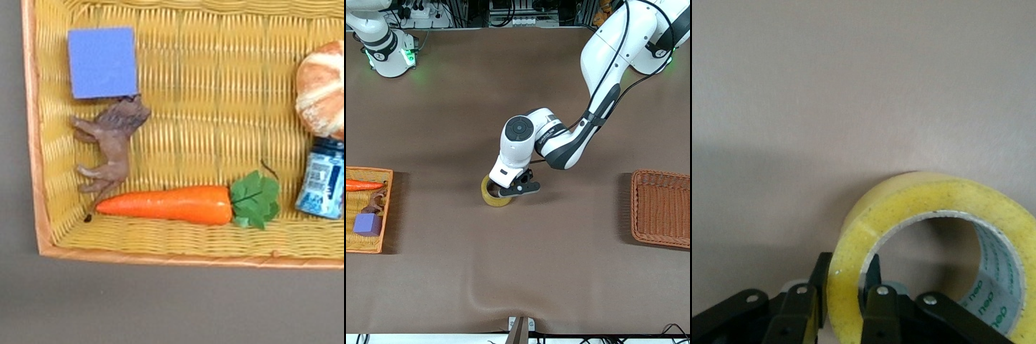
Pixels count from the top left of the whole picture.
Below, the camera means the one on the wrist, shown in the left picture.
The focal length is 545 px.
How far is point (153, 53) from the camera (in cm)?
55.8
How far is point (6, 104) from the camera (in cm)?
57.3
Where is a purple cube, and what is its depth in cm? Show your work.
Position in the image: (101, 63)
Edges: (100, 27), (104, 97)
Span in pixels = √((104 - 100)² + (97 - 27)²) = 70 px
Physical span ≈ 6.3 cm
Distance from the camera = focal length × physical span / span in pixels = 545 × 6.3 / 70 = 49.0 cm
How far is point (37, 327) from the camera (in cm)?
61.4
